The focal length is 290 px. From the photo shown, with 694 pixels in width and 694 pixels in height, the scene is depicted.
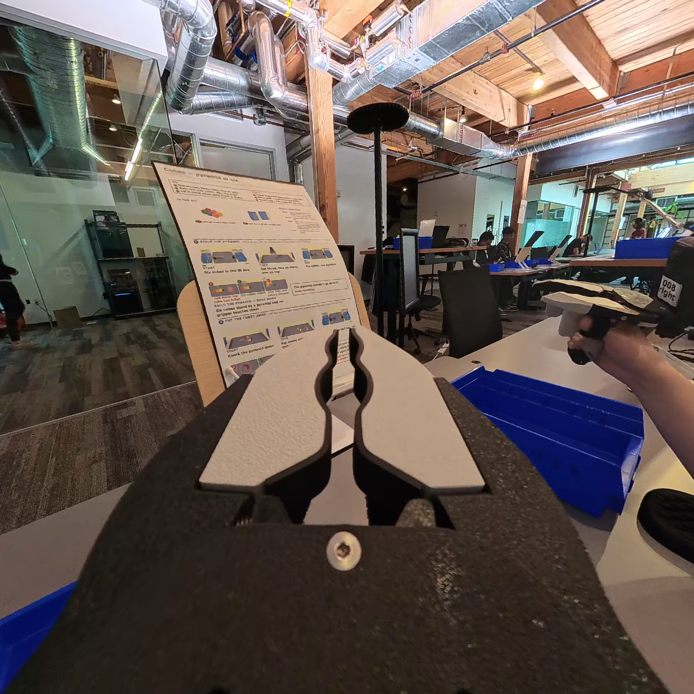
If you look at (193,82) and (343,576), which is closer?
(343,576)

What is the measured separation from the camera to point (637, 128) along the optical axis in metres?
4.551

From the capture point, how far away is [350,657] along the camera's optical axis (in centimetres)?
3.9

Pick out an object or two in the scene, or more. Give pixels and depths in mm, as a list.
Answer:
- instruction sheet (259, 270): 481 mm

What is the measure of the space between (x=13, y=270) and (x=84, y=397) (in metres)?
3.529

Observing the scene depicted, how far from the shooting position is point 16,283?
4.583 metres

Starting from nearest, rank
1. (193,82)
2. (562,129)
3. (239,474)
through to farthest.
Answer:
(239,474) → (193,82) → (562,129)

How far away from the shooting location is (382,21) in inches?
92.40

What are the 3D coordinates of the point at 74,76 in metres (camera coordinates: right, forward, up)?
(-2.677, 2.858, 2.659)

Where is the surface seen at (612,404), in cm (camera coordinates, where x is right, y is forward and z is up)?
(48.2, 52.9, -10.5)

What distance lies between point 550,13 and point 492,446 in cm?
452.6

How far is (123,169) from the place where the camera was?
15.943ft

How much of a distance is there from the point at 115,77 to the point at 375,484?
12.933ft

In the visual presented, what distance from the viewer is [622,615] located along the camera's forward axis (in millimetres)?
306

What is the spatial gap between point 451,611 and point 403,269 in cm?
110.6

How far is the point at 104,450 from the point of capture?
1.764m

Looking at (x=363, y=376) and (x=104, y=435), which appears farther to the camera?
(x=104, y=435)

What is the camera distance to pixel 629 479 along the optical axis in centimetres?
41.7
